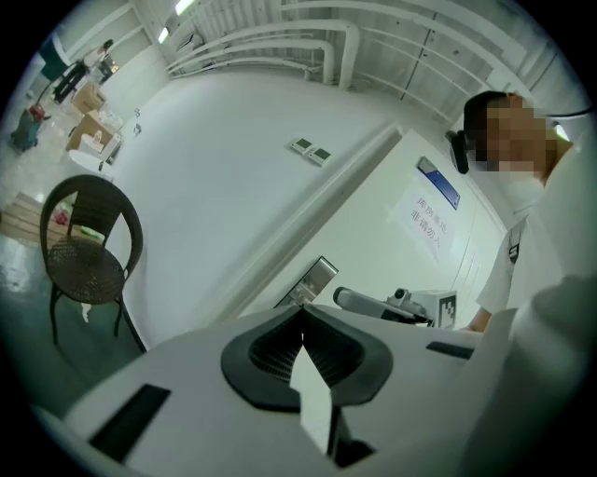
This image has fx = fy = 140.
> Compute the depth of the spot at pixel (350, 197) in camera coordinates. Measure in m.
0.468
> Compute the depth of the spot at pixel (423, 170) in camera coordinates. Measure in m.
0.492
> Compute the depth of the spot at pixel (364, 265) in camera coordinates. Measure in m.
0.421
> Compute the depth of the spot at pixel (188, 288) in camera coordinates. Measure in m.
0.491
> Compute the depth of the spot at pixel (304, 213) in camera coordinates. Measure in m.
0.506
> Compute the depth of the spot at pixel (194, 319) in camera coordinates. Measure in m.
0.448
